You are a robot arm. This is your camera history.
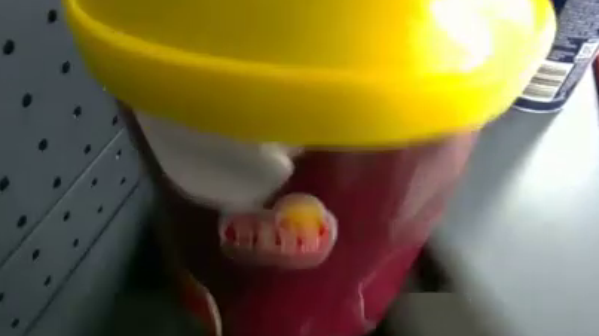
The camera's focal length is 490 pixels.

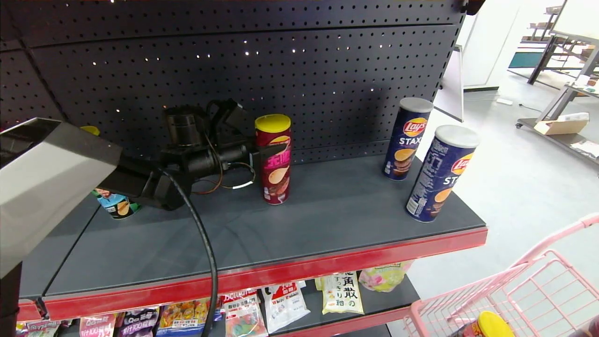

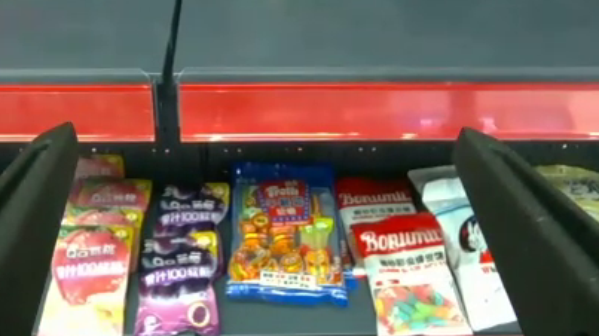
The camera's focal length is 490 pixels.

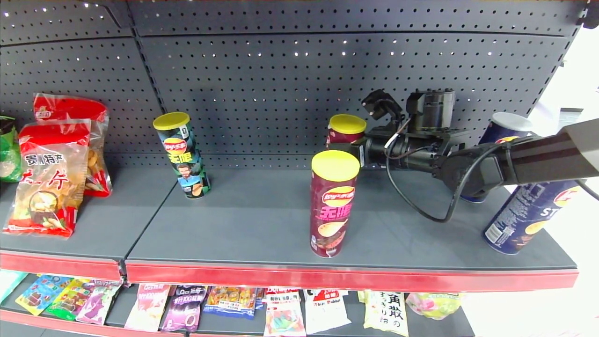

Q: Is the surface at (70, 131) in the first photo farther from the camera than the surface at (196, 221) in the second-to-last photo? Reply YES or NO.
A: NO
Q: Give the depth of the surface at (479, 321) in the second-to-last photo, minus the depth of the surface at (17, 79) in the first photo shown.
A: 0.476 m
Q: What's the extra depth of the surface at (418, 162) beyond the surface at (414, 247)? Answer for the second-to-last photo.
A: 0.141 m
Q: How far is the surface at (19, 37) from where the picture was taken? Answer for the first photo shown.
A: 0.172 m
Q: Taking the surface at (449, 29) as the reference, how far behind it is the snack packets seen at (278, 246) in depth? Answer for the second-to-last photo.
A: 0.272 m
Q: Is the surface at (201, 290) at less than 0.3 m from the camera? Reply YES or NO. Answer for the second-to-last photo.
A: NO
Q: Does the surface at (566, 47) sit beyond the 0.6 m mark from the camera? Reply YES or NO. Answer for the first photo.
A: NO
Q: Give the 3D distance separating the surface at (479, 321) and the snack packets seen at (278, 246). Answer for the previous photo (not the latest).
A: 0.271 m
